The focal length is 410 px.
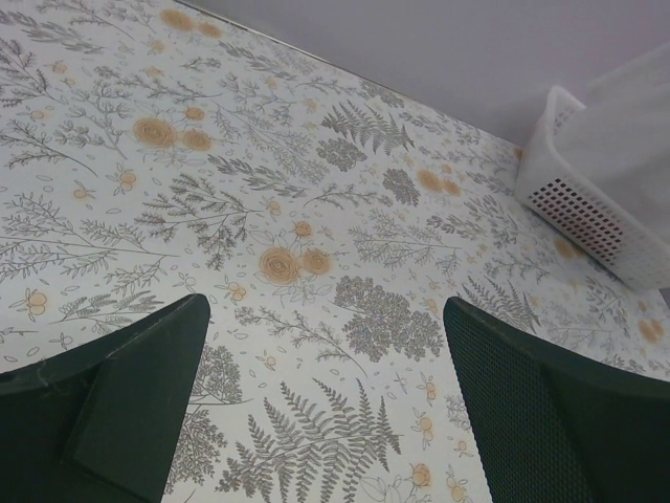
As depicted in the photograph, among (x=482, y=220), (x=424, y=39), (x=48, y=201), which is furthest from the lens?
(x=424, y=39)

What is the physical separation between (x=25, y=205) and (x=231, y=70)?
0.965 feet

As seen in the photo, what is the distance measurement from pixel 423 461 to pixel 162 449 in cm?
30.1

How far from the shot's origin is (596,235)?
24.62 inches

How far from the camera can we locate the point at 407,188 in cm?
54.4

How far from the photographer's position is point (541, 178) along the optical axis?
1.970ft

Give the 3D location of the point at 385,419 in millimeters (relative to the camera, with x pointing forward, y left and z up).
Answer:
(357, -52, -143)

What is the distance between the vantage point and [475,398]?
0.385ft

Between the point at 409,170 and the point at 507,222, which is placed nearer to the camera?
the point at 409,170

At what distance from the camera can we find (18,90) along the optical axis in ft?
1.181

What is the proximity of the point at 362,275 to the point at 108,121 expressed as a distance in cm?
29.0

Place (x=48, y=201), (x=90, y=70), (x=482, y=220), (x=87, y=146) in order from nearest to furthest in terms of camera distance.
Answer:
(x=48, y=201) < (x=87, y=146) < (x=90, y=70) < (x=482, y=220)

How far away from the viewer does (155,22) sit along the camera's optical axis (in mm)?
488

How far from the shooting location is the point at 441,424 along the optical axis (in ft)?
1.246

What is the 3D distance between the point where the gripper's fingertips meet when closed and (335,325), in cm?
23.9

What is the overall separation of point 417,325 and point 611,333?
360 millimetres

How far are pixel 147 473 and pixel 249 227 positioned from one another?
30.8 centimetres

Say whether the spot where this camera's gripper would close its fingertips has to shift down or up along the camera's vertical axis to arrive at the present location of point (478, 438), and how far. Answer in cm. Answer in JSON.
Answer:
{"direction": "down", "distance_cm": 3.4}

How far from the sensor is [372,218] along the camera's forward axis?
1.580ft

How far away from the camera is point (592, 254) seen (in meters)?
0.660

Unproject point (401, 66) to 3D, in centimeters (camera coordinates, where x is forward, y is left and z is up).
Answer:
(67.0, -12.3, 31.0)

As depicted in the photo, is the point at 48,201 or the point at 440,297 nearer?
the point at 48,201

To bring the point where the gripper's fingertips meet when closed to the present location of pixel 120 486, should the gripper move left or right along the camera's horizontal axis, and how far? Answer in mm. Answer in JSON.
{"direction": "left", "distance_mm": 44}

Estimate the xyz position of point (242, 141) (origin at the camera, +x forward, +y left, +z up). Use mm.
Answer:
(450, 93, 124)

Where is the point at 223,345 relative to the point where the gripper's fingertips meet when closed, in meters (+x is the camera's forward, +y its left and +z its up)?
(0.177, 0.081, -0.053)

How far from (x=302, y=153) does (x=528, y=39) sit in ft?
1.453

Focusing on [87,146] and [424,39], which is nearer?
[87,146]
